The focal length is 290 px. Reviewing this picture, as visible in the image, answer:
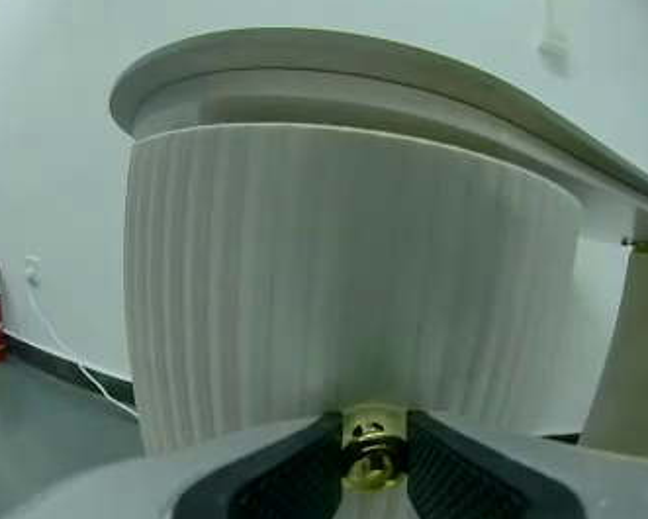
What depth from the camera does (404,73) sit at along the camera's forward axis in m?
0.13

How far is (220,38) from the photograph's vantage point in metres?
0.12

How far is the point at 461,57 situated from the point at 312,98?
0.82 metres

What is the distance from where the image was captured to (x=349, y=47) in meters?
0.12

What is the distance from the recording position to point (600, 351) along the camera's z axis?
2.110 feet

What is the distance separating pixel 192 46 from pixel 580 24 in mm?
1208

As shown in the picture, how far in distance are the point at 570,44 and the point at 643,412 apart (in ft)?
3.51

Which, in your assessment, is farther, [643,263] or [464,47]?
[464,47]

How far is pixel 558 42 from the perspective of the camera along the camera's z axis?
589mm

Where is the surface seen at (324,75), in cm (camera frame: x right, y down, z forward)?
(-0.3, -9.5, 14.1)

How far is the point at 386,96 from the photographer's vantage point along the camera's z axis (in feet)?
0.47

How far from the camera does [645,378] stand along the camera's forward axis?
348 mm

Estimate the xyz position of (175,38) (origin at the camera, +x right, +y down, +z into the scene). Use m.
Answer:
(-0.510, -0.711, 0.821)

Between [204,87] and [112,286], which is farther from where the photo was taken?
[112,286]

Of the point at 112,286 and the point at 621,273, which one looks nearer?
the point at 621,273

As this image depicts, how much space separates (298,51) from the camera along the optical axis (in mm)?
129

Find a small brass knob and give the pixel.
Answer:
(370, 451)

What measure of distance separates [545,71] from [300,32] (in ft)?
3.14
